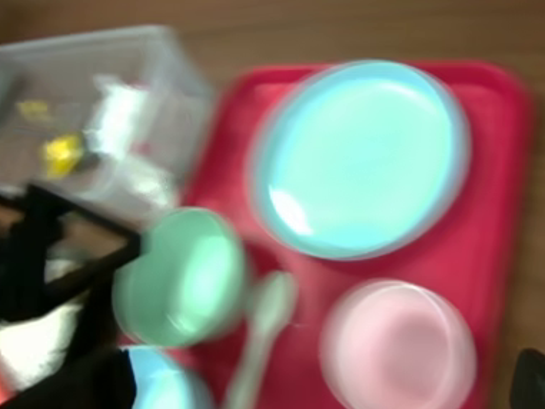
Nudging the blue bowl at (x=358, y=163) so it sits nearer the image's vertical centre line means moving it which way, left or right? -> Left
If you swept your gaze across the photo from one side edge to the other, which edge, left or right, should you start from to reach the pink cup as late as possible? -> Left
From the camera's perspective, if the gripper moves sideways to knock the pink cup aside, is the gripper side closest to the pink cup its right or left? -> Right
